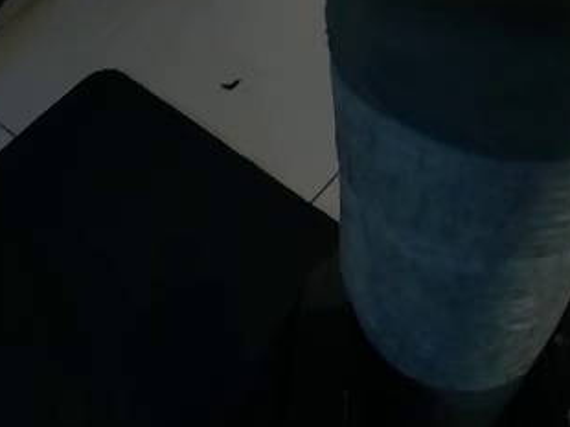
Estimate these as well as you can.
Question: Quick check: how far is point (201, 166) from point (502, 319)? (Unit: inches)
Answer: approx. 34.3 inches

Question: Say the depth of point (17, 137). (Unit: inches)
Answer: approx. 39.2 inches

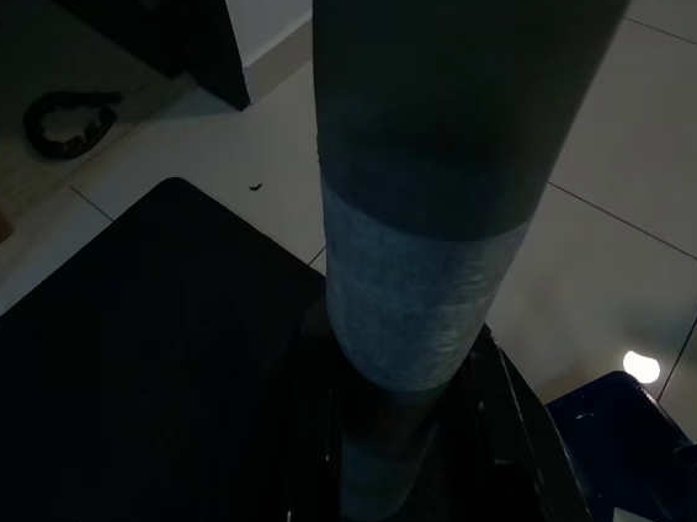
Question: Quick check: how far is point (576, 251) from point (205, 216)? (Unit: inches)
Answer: approx. 27.1 inches

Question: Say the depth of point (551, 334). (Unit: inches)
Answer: approx. 32.2 inches

